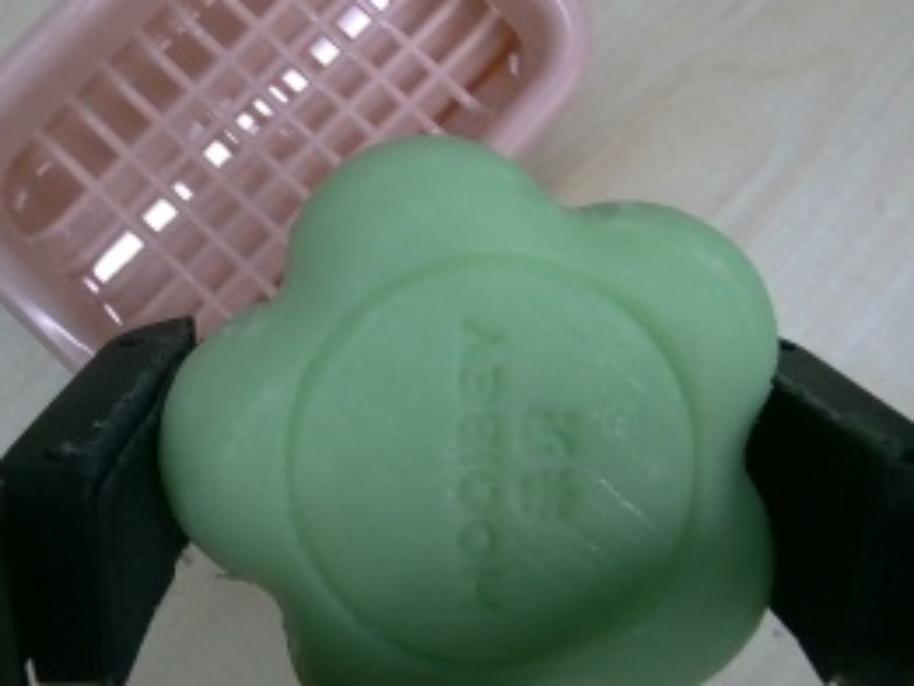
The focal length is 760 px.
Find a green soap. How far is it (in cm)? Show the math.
Position in the image: (457, 425)
Opposite edges: (162, 437), (747, 437)
Apparent size = 747 - 162 = 585 px
Physical size: about 5.9 cm
Depth = focal length * physical size / apparent size = 760 * 5.9 / 585 = 7.7 cm
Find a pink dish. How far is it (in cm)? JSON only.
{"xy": [288, 33], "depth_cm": 16.9}
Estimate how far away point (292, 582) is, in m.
0.07
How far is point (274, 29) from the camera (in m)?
0.17
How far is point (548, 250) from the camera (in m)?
0.07
